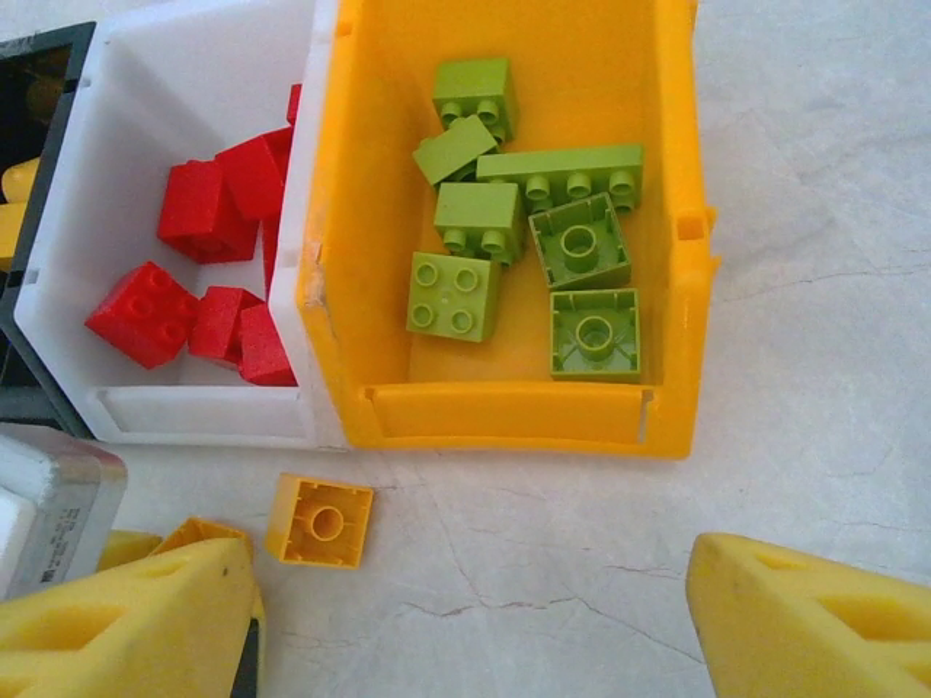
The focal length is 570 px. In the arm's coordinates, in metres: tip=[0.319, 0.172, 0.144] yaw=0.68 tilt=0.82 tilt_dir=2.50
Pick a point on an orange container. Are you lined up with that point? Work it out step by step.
Orange container: at (602, 66)
Going straight down, the gripper lands at: (556, 552)
Offset right in the picture ~ 0.035 m
Offset up in the picture ~ 0.183 m
Picture right, in the arm's axes = (cos(yaw), sin(yaw)) = (cos(0.68), sin(0.68)) = (0.778, 0.629)
Picture up, in the arm's axes = (-sin(yaw), cos(yaw)) = (-0.629, 0.778)
Move = offset right * picture right + offset up * picture up = 0.035 * (0.778, 0.629) + 0.183 * (-0.629, 0.778) = (-0.088, 0.164) m
Goal = tip + move = (0.319, 0.172) + (-0.088, 0.164) = (0.231, 0.336) m
Distance to move = sqrt((-0.088)**2 + 0.164**2) = 0.186 m
Lined up (within 0.02 m)? 0.186 >= 0.02, so no
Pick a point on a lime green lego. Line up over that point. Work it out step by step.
Lime green lego: at (454, 290)
Going straight down, the gripper lands at: (556, 552)
Offset right in the picture ~ -0.029 m
Offset up in the picture ~ 0.097 m
Picture right, in the arm's axes = (cos(yaw), sin(yaw)) = (cos(0.68), sin(0.68)) = (0.778, 0.629)
Picture up, in the arm's axes = (-sin(yaw), cos(yaw)) = (-0.629, 0.778)
Move = offset right * picture right + offset up * picture up = -0.029 * (0.778, 0.629) + 0.097 * (-0.629, 0.778) = (-0.084, 0.057) m
Goal = tip + move = (0.319, 0.172) + (-0.084, 0.057) = (0.235, 0.229) m
Distance to move = sqrt((-0.084)**2 + 0.057**2) = 0.102 m
Lined up already (within 0.02 m)? 0.102 >= 0.02, so no
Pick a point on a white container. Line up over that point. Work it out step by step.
White container: at (185, 80)
Going straight down, the gripper lands at: (556, 552)
Offset right in the picture ~ -0.147 m
Offset up in the picture ~ 0.203 m
Picture right, in the arm's axes = (cos(yaw), sin(yaw)) = (cos(0.68), sin(0.68)) = (0.778, 0.629)
Picture up, in the arm's axes = (-sin(yaw), cos(yaw)) = (-0.629, 0.778)
Move = offset right * picture right + offset up * picture up = -0.147 * (0.778, 0.629) + 0.203 * (-0.629, 0.778) = (-0.242, 0.065) m
Goal = tip + move = (0.319, 0.172) + (-0.242, 0.065) = (0.077, 0.237) m
Distance to move = sqrt((-0.242)**2 + 0.065**2) = 0.251 m
Lined up already (within 0.02 m)? 0.251 >= 0.02, so no
